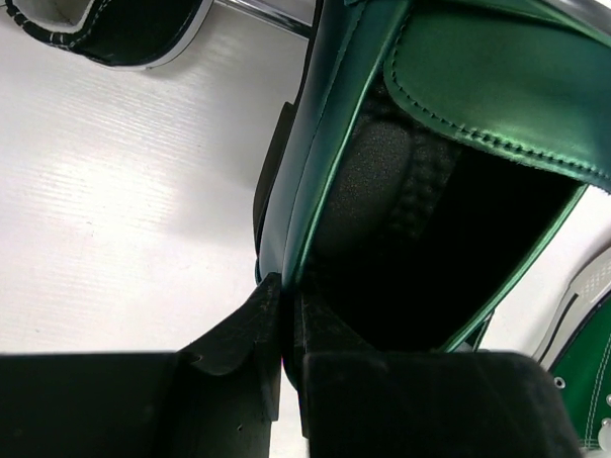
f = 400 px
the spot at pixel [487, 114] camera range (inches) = 4
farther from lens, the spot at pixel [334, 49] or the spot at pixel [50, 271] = spot at pixel [50, 271]
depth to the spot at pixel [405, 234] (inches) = 7
